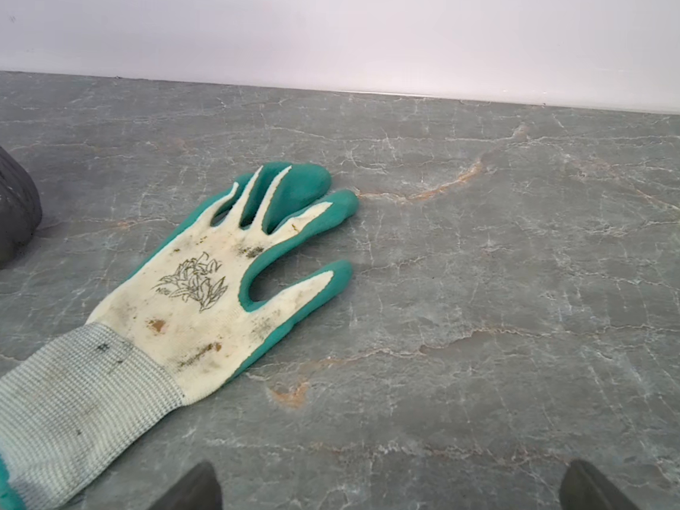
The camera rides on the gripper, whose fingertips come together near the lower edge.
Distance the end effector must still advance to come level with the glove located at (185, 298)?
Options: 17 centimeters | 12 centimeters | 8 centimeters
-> 12 centimeters
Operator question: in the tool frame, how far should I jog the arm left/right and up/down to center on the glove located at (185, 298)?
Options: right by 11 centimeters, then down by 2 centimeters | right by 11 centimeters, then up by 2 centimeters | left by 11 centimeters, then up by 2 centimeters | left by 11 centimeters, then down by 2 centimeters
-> left by 11 centimeters, then down by 2 centimeters
